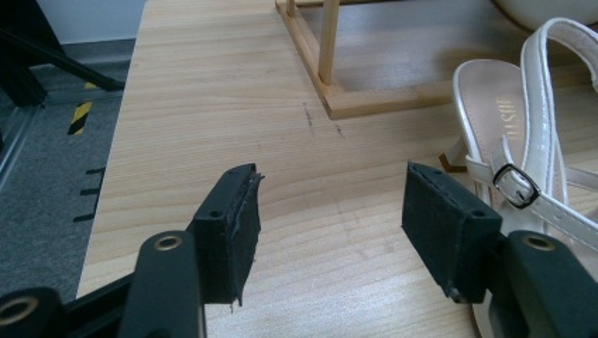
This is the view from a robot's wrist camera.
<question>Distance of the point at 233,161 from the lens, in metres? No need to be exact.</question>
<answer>about 0.22 metres</answer>
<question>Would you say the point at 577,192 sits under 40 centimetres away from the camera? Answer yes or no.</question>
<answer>yes</answer>
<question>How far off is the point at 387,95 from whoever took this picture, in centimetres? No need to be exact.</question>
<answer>about 26 centimetres</answer>
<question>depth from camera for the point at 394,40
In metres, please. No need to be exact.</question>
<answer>about 0.33 metres</answer>
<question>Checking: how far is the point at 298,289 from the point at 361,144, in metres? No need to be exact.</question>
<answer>about 0.12 metres</answer>
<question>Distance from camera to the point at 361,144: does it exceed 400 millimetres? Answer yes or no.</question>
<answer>no</answer>
